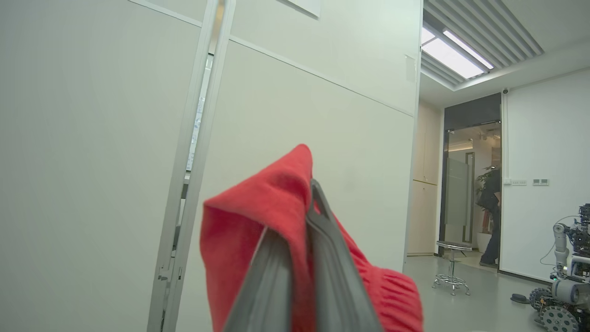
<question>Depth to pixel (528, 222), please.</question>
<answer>about 266 centimeters</answer>
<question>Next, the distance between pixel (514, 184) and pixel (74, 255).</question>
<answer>about 418 centimeters</answer>
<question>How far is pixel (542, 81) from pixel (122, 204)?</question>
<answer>about 443 centimeters</answer>
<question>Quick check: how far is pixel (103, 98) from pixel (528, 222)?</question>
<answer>about 408 centimeters</answer>
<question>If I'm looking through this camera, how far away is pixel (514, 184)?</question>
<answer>about 288 centimeters</answer>
